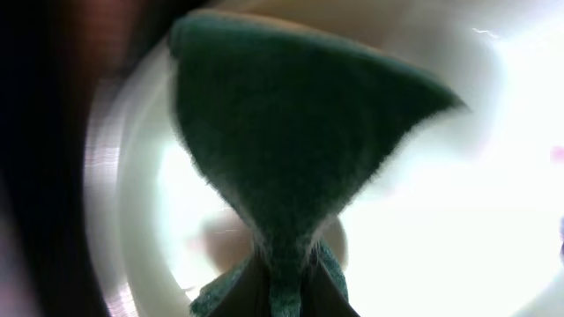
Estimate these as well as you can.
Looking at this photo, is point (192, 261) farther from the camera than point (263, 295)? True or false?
True.

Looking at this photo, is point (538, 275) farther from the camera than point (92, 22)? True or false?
True.

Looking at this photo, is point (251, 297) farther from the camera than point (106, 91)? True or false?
False.

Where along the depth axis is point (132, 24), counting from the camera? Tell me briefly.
I'd estimate 92mm.

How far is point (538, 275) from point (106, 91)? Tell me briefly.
Around 195mm, point to point.

